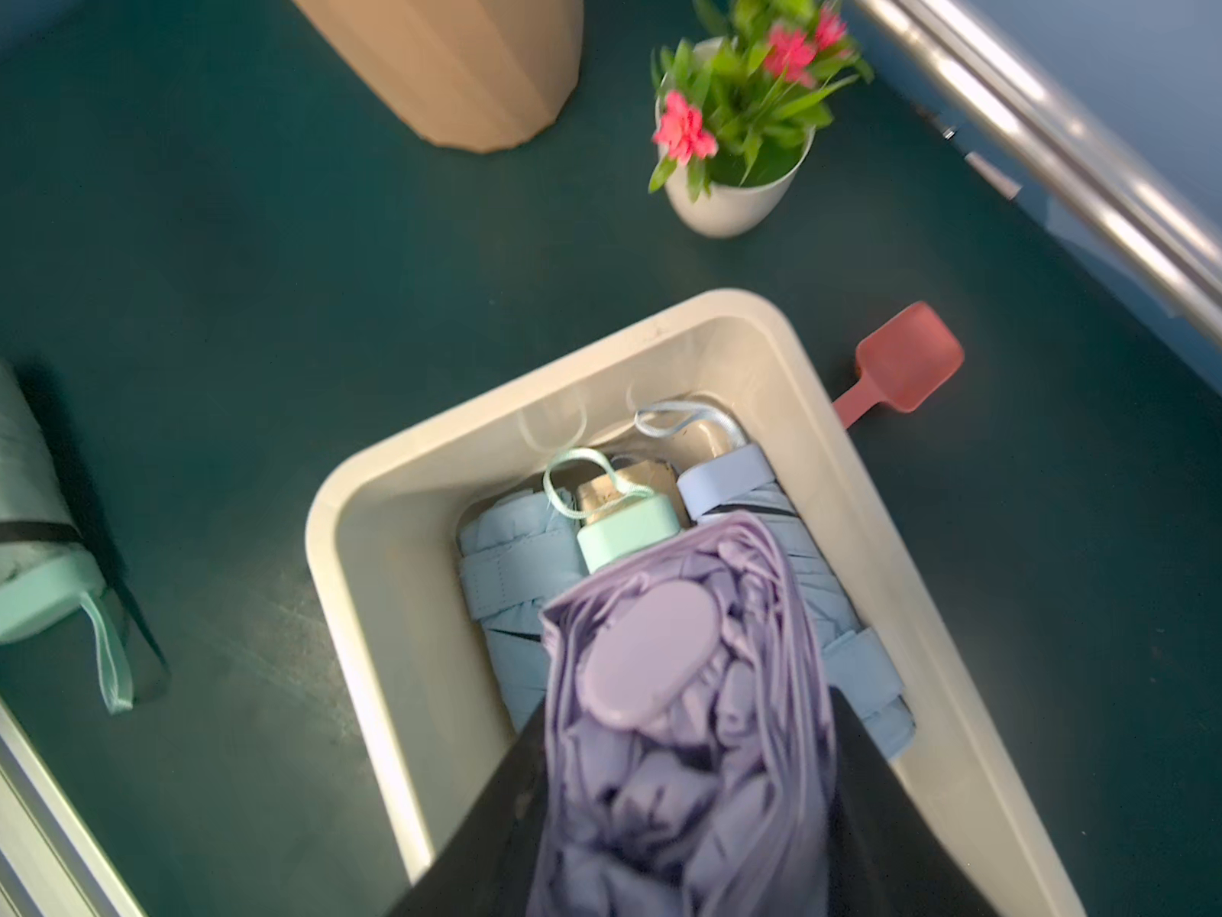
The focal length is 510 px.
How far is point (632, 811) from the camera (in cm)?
6.6
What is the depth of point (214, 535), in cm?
34.0
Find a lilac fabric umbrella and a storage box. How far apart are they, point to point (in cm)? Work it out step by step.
Lilac fabric umbrella: pixel (689, 727), depth ≈ 7.0 cm
Storage box: pixel (719, 345), depth ≈ 26.2 cm
Gap across the image ≈ 8.4 cm
Depth gap = 26.2 - 7.0 = 19.2 cm
Distance = sqrt(gap across the image^2 + depth gap^2) = sqrt(8.4^2 + 19.2^2) = 21.0 cm
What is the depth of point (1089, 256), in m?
0.398
